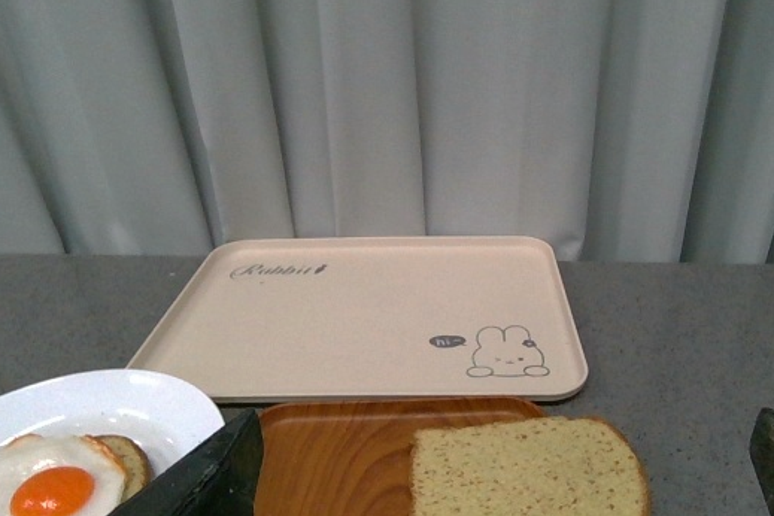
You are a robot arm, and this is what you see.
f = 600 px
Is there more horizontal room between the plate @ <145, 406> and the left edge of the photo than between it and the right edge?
no
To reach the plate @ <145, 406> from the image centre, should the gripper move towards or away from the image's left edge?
towards
